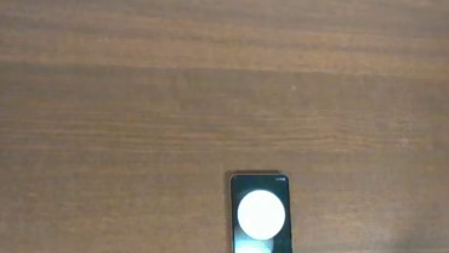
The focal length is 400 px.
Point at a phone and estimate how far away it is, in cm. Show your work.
Position in the image: (262, 249)
Endpoints: (233, 248), (291, 244)
Size in the image = √((291 - 233)² + (248 - 244)²) = 58 px
Real size ≈ 6.9 cm
Distance = focal length · real size / size in the image = 400 · 6.9 / 58 = 47.6 cm
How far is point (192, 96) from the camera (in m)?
0.476
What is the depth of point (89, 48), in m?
0.457
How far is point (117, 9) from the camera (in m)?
0.473
